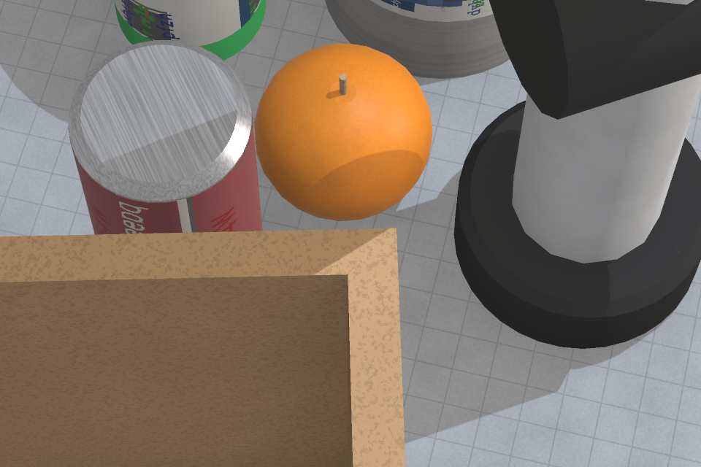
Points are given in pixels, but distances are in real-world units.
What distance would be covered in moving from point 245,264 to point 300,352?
0.054 m

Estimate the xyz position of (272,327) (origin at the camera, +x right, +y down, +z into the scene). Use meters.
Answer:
(-0.021, 0.025, 0.547)

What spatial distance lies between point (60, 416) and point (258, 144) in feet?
0.426

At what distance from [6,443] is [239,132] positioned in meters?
0.130

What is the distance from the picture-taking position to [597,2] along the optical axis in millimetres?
515

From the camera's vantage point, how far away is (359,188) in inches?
26.48

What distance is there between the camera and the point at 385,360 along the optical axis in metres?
0.507

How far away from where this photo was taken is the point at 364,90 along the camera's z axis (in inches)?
26.40

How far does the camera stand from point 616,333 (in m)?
0.679

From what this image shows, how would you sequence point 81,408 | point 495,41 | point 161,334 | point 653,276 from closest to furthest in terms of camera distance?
point 161,334, point 81,408, point 653,276, point 495,41

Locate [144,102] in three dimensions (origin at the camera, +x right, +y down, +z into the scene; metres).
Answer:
(-0.059, -0.038, 0.579)

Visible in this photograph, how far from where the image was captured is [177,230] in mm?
589

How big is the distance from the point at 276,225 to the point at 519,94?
10.3 centimetres

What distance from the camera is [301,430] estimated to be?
0.622 meters

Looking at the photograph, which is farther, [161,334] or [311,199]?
[311,199]

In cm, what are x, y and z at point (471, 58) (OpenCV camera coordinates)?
(4.4, -6.3, 72.6)

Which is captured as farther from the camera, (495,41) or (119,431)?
(495,41)

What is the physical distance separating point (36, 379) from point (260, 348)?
68 mm

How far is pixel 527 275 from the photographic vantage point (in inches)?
26.17

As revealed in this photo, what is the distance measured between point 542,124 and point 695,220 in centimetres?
9.3

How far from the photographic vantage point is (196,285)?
521mm

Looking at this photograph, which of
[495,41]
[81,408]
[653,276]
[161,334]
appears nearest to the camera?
[161,334]
